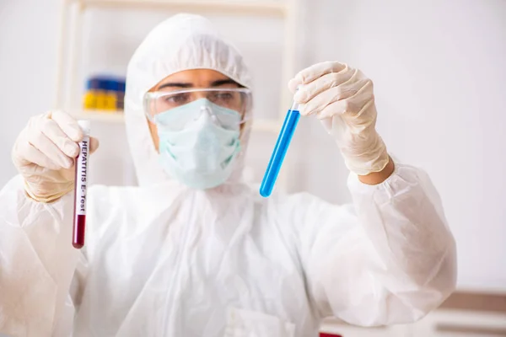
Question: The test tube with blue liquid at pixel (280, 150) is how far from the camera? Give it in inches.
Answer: 38.3

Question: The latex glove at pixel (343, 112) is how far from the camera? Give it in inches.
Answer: 38.7

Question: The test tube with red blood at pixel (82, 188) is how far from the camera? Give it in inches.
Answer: 38.1

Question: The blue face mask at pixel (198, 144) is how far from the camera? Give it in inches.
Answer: 46.5

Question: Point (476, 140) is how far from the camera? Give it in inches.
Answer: 66.1

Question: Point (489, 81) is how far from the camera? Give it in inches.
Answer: 66.7

